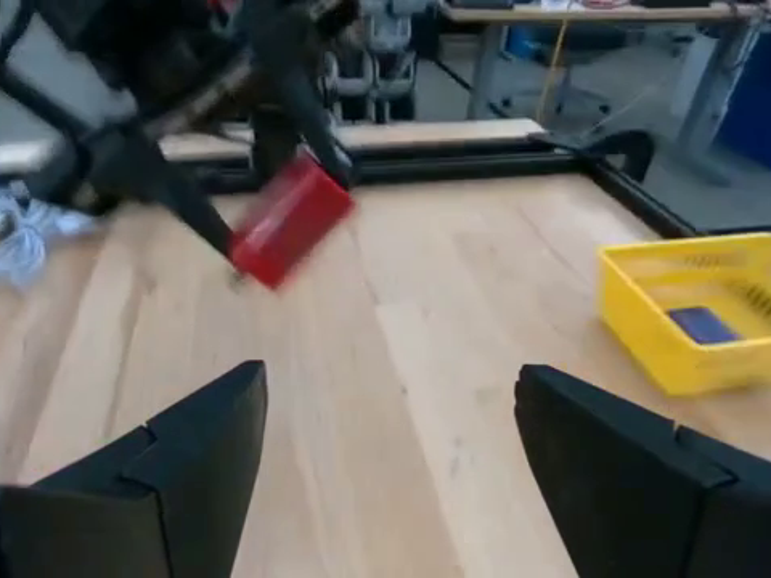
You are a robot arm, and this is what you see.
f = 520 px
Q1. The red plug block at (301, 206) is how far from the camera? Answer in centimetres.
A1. Close to 21.8cm.

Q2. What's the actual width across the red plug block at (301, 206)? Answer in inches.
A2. Around 1.3in across.

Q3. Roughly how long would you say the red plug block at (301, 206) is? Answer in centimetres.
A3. 5.6cm or so.

